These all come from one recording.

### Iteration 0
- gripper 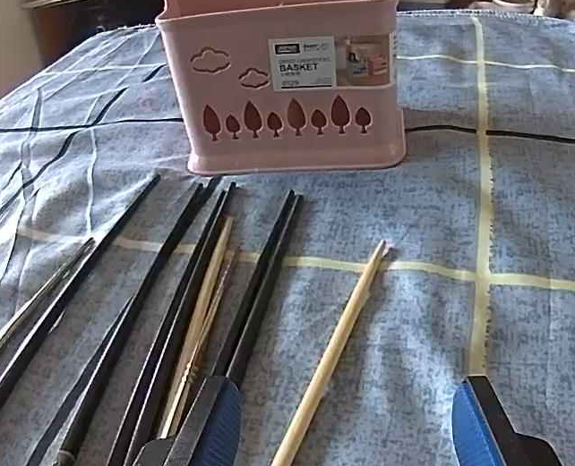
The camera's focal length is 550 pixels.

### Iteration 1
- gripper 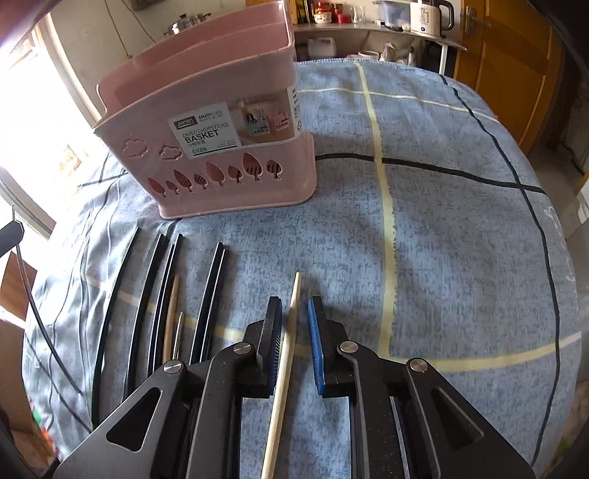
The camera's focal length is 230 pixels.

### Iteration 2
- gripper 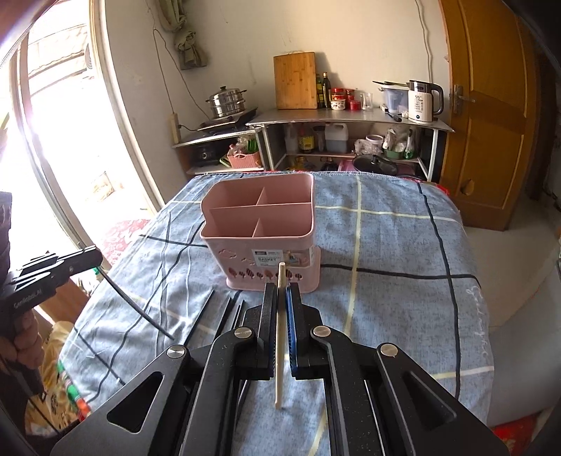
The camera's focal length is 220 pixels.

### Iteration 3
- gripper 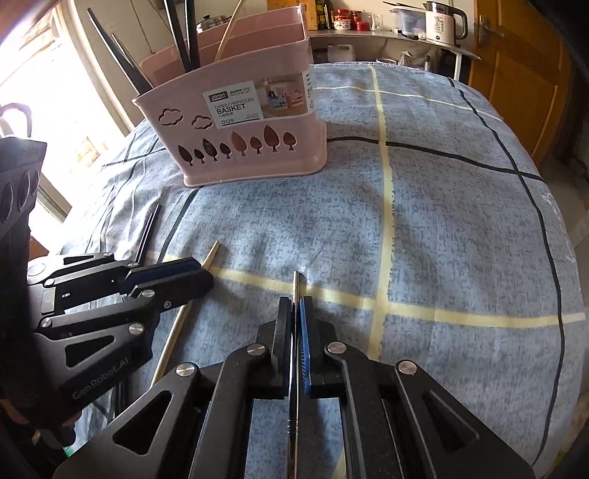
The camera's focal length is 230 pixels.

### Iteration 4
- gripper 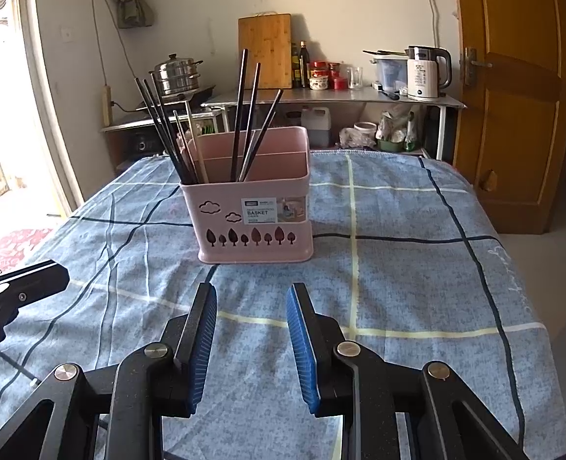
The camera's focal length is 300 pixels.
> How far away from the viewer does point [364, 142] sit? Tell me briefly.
Somewhere near 152.1 cm.
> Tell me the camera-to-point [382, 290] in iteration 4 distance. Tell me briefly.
It's 31.1 cm away.
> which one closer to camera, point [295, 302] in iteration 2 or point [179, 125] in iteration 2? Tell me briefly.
Point [295, 302] in iteration 2 is in front.
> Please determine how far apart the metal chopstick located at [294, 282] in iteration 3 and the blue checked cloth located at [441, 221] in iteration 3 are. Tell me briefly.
I get 11.0 cm.
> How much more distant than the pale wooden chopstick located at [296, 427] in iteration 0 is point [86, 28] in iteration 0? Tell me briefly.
Depth difference is 142.5 cm.
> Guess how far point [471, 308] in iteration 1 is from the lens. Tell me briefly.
Approximately 10.4 cm.
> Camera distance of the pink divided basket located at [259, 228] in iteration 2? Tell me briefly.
Roughly 28.6 cm.
